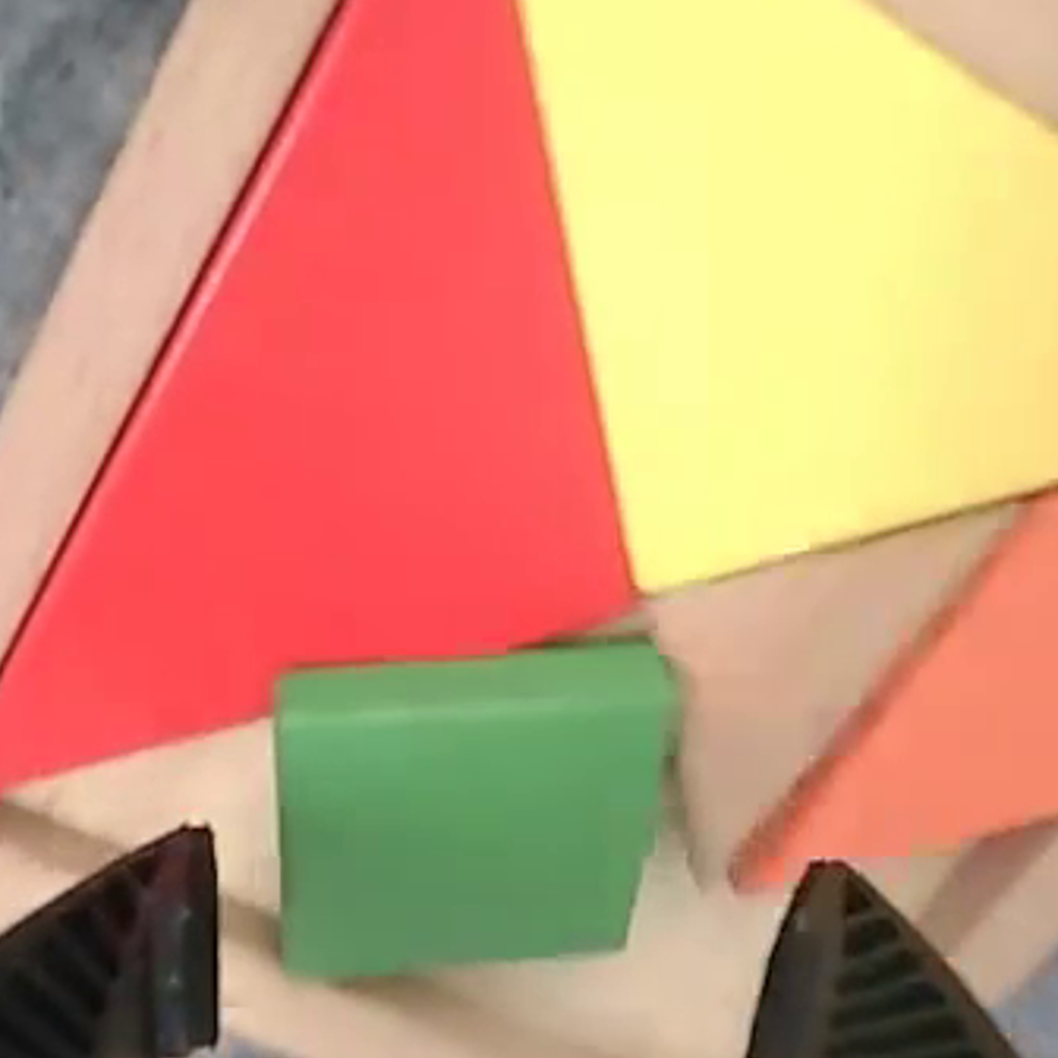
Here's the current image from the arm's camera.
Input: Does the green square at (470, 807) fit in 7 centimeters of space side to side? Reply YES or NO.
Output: YES
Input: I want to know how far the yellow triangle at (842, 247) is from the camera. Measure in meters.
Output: 0.120 meters
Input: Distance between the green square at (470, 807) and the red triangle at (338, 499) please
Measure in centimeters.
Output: 3.3 centimeters
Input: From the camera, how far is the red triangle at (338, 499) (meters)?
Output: 0.128 meters
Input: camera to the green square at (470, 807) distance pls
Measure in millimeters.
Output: 137 millimeters
